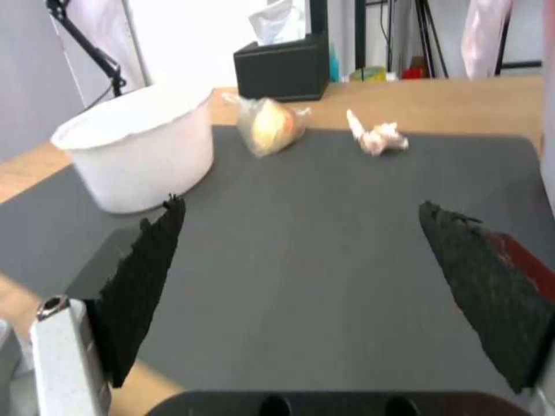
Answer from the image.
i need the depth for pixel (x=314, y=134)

0.50 m.

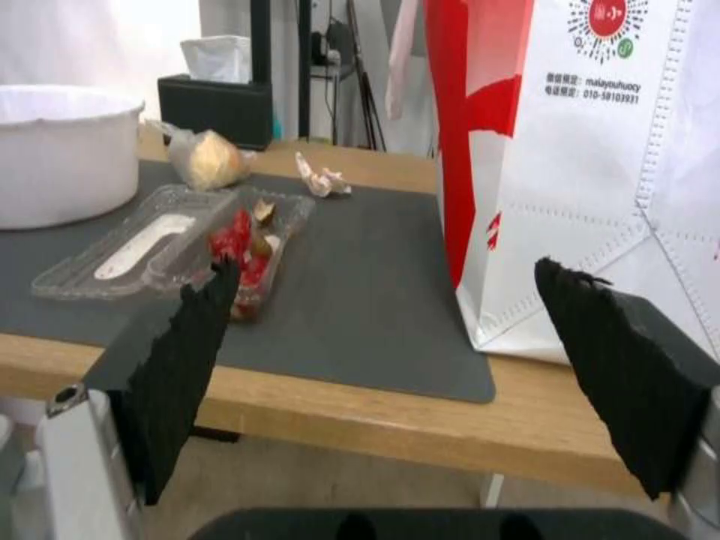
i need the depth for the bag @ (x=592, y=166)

0.26 m.

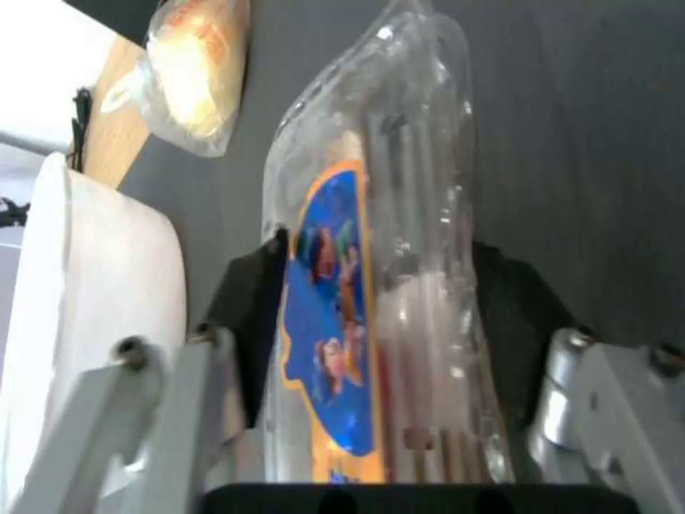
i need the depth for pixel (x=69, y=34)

0.58 m.

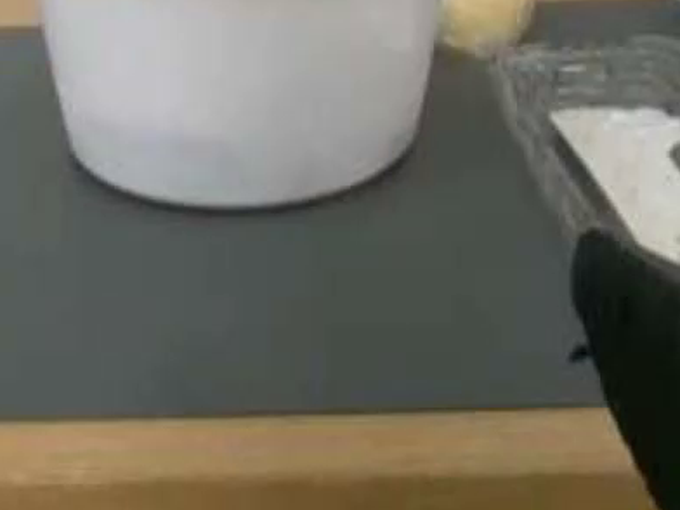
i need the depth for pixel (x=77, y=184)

0.40 m.

